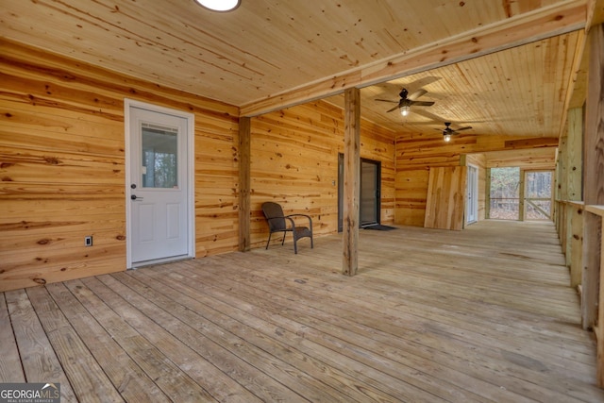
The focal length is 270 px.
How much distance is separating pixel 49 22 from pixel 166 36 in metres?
0.91

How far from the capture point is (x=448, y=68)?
3451mm

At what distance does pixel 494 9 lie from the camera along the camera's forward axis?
83.3 inches

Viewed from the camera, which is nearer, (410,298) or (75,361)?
(75,361)

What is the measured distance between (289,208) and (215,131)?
1.93 meters

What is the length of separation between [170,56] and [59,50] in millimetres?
1094

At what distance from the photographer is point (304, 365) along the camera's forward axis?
4.92ft

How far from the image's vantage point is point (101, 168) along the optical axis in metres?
3.15

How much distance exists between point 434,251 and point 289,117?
3485 mm

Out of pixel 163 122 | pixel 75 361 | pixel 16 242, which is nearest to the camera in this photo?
pixel 75 361

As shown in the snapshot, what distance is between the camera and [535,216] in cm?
1158

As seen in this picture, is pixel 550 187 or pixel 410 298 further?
pixel 550 187

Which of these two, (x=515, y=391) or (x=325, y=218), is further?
(x=325, y=218)

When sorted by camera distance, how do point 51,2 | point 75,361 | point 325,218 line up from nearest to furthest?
point 75,361
point 51,2
point 325,218

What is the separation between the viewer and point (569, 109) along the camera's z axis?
2.81m

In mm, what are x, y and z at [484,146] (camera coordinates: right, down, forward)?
(4676, -1401, 7012)

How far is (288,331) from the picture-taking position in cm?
187

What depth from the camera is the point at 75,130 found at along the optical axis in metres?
2.97

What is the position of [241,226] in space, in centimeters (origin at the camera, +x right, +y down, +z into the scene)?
(-100, 40, 448)

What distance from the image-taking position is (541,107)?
4.58 meters

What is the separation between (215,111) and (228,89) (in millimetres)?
585

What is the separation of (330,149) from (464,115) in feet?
9.06

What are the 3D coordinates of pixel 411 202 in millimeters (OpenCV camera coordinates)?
(3231, 28, 8047)
